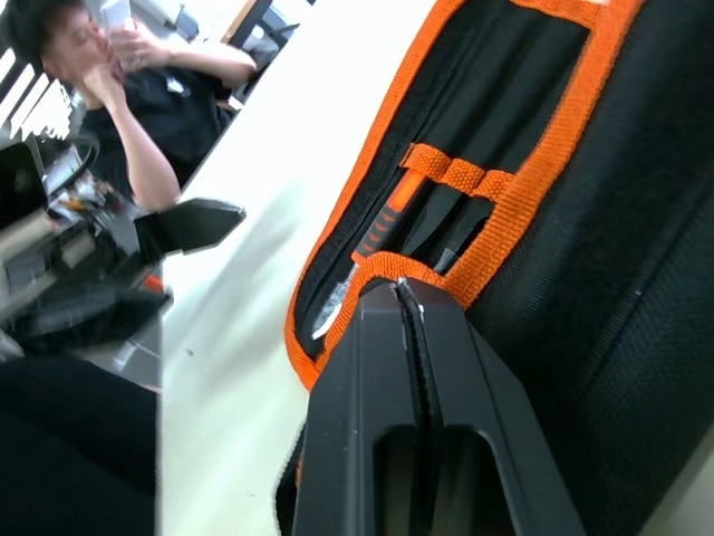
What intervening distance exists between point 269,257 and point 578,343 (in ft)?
0.649

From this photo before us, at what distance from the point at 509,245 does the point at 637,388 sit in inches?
1.56

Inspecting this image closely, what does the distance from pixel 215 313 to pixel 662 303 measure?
245 millimetres

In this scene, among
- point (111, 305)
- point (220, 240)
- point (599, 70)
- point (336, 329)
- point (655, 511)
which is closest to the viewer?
point (655, 511)

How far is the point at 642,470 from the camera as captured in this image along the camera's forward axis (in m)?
0.073

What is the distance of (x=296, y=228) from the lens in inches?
9.91

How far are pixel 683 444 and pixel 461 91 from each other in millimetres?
116

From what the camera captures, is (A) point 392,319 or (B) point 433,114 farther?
(B) point 433,114

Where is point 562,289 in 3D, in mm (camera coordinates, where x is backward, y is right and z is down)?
(-89, 41, 4)

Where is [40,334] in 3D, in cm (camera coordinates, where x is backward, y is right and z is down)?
(-20.2, -14.6, 3.0)

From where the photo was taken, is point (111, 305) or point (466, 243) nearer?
point (466, 243)

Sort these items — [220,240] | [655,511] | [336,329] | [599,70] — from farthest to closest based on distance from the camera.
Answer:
[220,240]
[336,329]
[599,70]
[655,511]

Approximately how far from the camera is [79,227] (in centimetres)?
20.5

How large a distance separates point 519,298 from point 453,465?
4.5 cm

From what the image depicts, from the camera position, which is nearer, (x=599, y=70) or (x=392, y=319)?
(x=392, y=319)

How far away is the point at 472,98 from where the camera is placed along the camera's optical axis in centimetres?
13.9

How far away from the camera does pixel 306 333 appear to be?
15.9cm

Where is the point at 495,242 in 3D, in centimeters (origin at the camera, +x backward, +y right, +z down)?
(-10.5, 3.3, -0.6)

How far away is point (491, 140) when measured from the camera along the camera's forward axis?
12.9 centimetres

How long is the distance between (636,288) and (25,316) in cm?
23.6

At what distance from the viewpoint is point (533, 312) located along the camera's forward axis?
0.298 feet

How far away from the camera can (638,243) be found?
0.278ft

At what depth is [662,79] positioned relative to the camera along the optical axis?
9.1 centimetres
